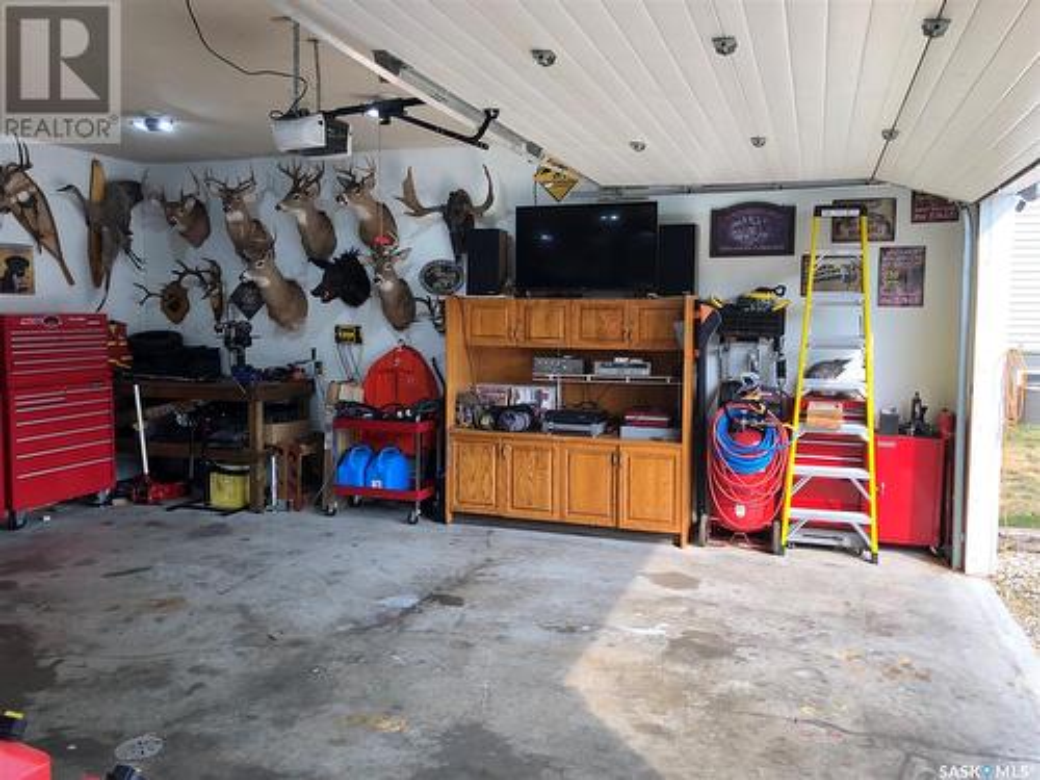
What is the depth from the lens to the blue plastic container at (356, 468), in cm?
648.0
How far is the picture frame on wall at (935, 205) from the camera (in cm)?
563.7
